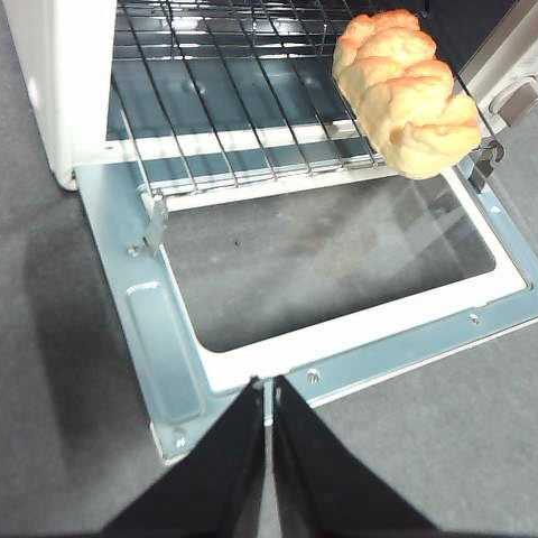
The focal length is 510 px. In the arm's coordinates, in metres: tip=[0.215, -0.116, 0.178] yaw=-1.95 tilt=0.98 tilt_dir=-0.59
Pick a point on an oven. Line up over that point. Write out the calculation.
Oven: pixel (265, 247)
Where the gripper would land: (176, 491)
Gap right in the image ≈ 0.045 m
Gap up in the image ≈ 0.158 m
Image right, in the arm's axes = (cos(yaw), sin(yaw)) = (cos(-1.95), sin(-1.95)) = (-0.370, -0.929)
Image up, in the arm's axes = (-sin(yaw), cos(yaw)) = (0.929, -0.370)
Move = gap right × image right + gap up × image up = 0.045 × (-0.370, -0.929) + 0.158 × (0.929, -0.370) = (0.130, -0.100) m
Target = tip + move = (0.215, -0.116) + (0.130, -0.100) = (0.345, -0.216) m
Length of the move = √(0.130² + (-0.100)²) = 0.164 m
Lined up before moving (within 0.02 m)? 0.164 ≥ 0.02, so no
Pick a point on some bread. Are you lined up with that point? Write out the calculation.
Bread: pixel (389, 75)
Where the gripper would land: (176, 491)
Gap right in the image ≈ 0.087 m
Gap up in the image ≈ 0.210 m
Image right, in the arm's axes = (cos(yaw), sin(yaw)) = (cos(-1.95), sin(-1.95)) = (-0.370, -0.929)
Image up, in the arm's axes = (-sin(yaw), cos(yaw)) = (0.929, -0.370)
Move = gap right × image right + gap up × image up = 0.087 × (-0.370, -0.929) + 0.210 × (0.929, -0.370) = (0.163, -0.159) m
Target = tip + move = (0.215, -0.116) + (0.163, -0.159) = (0.378, -0.275) m
Length of the move = √(0.163² + (-0.159)²) = 0.228 m
Lined up (within 0.02 m)? 0.228 ≥ 0.02, so no
